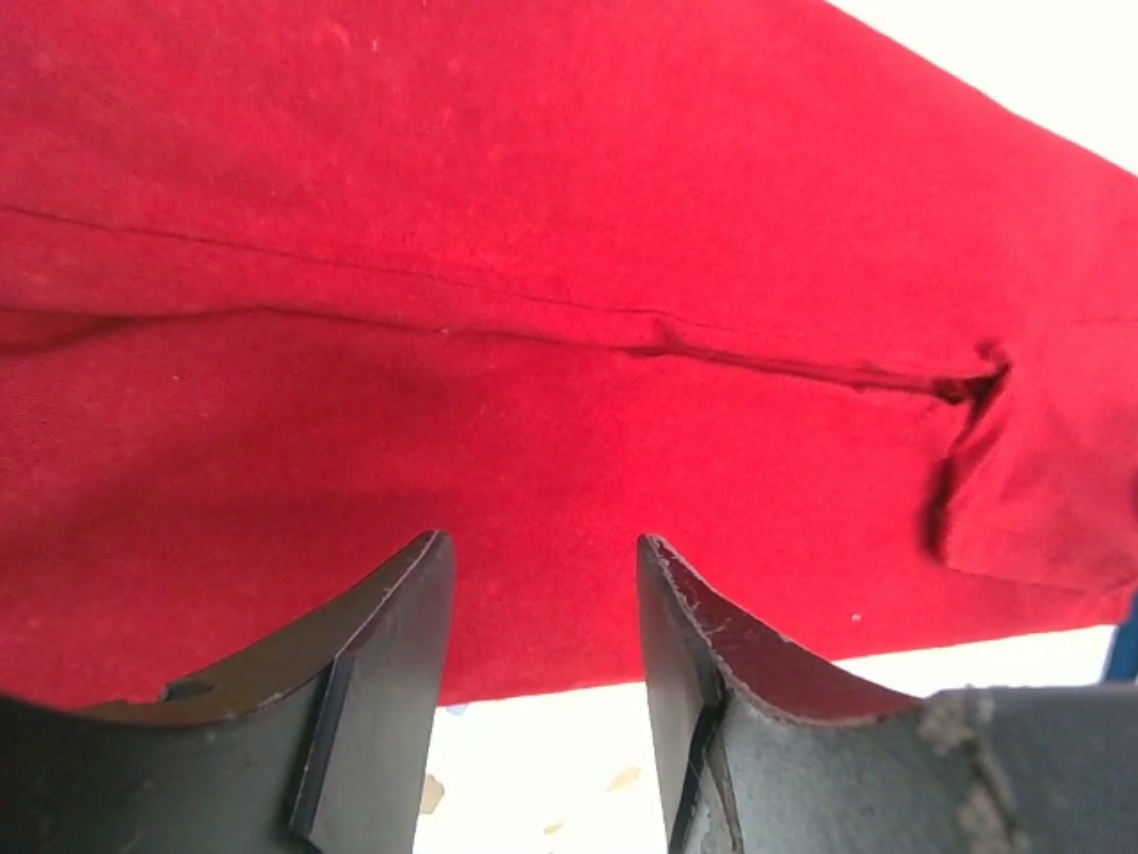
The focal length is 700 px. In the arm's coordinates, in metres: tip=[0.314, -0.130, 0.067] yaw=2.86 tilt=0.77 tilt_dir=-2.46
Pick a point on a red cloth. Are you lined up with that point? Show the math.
Red cloth: at (543, 280)
Where the gripper would land, going straight down: (457, 481)
Gap right in the picture ≈ 0.027 m
Gap up in the picture ≈ 0.055 m
Picture right, in the arm's axes = (cos(yaw), sin(yaw)) = (cos(2.86), sin(2.86)) = (-0.961, 0.278)
Picture up, in the arm's axes = (-sin(yaw), cos(yaw)) = (-0.278, -0.961)
Move = gap right × picture right + gap up × picture up = 0.027 × (-0.961, 0.278) + 0.055 × (-0.278, -0.961) = (-0.041, -0.045) m
Goal = tip + move = (0.314, -0.130) + (-0.041, -0.045) = (0.273, -0.175) m
Distance to move = √((-0.041)² + (-0.045)²) = 0.061 m
Lined up (within 0.02 m)? 0.061 ≥ 0.02, so no
